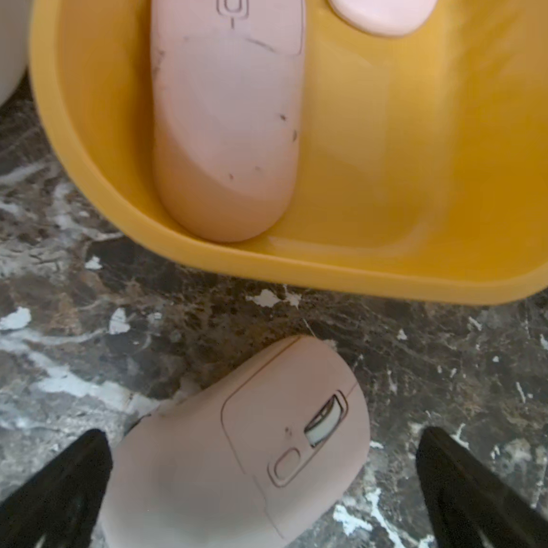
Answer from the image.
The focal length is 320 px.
[request] Estimate the straight-line distance from the gripper tips to the yellow box at (462, 131). [cm] Write numbers in words.
[reply] Sixteen centimetres
[request] In which direction and by how much should the end effector translate sideways to align with the pink mouse at (385, 5), in cm? Write numbers in words.
[reply] Right: five centimetres
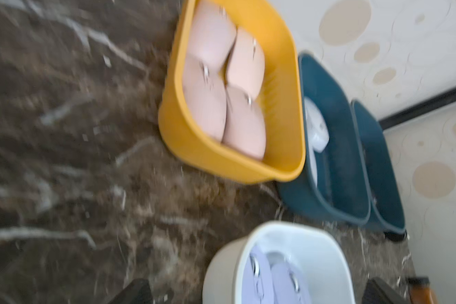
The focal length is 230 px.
[request] Estimate the straight-line distance from the gripper tips to the white storage box at (307, 247). [cm] Write numbers in words.
[reply] Seventeen centimetres
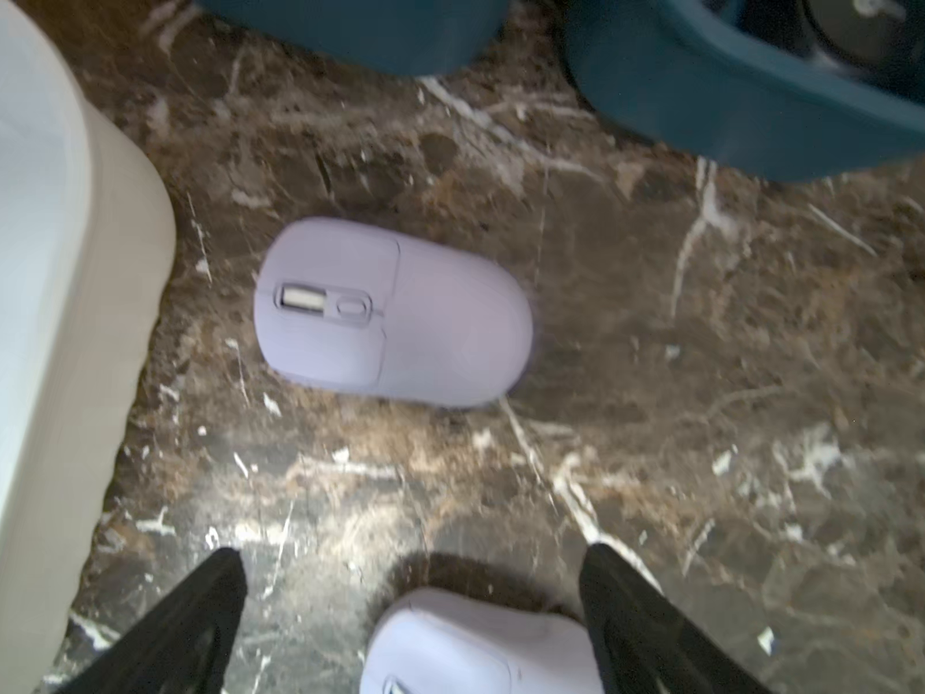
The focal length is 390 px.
[request] Estimate the straight-line distance from the gripper tips to the lavender wireless mouse at (386, 314). [cm] Write numbers in words.
[reply] Seven centimetres
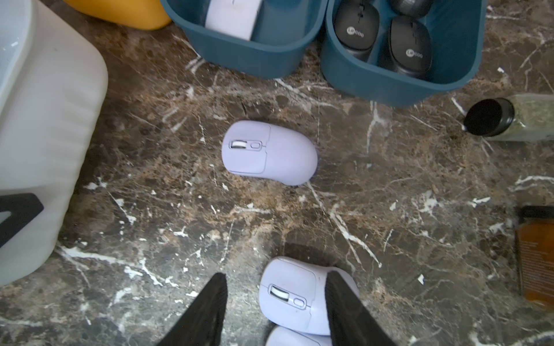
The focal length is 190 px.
[request] Estimate the straight-line distance from the gripper tips to the lavender wireless mouse at (264, 150). [cm] Write numbers in words.
[reply] Thirteen centimetres
